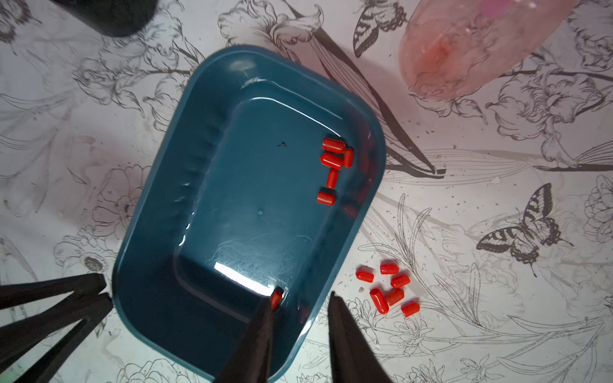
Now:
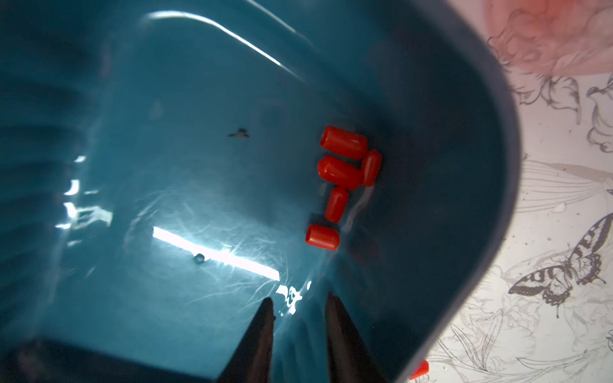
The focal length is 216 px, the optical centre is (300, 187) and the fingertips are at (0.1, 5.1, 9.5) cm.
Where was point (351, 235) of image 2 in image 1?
[341, 197]
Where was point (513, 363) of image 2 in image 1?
[507, 321]
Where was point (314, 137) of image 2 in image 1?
[318, 144]
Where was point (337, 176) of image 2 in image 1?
[331, 162]
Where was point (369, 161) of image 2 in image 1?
[346, 153]
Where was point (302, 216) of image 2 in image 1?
[315, 186]
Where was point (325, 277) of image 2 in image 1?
[331, 223]
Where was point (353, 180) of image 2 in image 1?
[339, 164]
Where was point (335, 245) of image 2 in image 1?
[332, 202]
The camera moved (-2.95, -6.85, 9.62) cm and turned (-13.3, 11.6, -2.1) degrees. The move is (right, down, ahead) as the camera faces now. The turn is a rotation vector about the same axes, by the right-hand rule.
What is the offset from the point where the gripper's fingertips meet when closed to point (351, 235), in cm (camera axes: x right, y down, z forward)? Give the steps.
Same point in image 1: (341, 197)
Lens distortion: small
With the camera's turn undone = (341, 197) rotated by (13.3, -11.6, 2.1) degrees = (297, 147)
Parallax in y = 147 - 235 = -88 px
Pixels from centre = 147 - 187 = -40 px
Depth = (focal length · move down - pixels from centre · move ahead) / parallax = (216 · (-6.85) - (-40) · 9.62) / (-88) = (-1479.6 - (-384.8)) / (-88) = -1094.8 / (-88) = 12.4 cm
Right of the camera ≈ 2.9 cm
Down from the camera ≈ 2.6 cm
Offset = (right, down, depth) - fingertips = (2.9, 2.6, 12.4) - (0.1, 5.1, 9.5) = (2.8, -2.5, 2.9) cm
Would closing now pinch that exact spot? no
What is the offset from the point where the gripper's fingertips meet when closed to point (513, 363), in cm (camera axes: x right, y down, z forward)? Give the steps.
Same point in image 1: (507, 321)
Lens distortion: small
With the camera's turn undone = (507, 321) rotated by (13.3, -11.6, 2.1) degrees = (419, 251)
Parallax in y = 251 - 363 = -112 px
Pixels from centre = 251 - 187 = 64 px
Depth = (focal length · move down - pixels from centre · move ahead) / parallax = (216 · (-6.85) - 64 · 9.62) / (-112) = (-1479.6 - 615.68) / (-112) = -2095.28 / (-112) = 18.7 cm
Right of the camera ≈ 18.5 cm
Down from the camera ≈ 14.2 cm
Offset = (right, down, depth) - fingertips = (18.5, 14.2, 18.7) - (0.1, 5.1, 9.5) = (18.4, 9.1, 9.2) cm
Would closing now pinch that exact spot? no
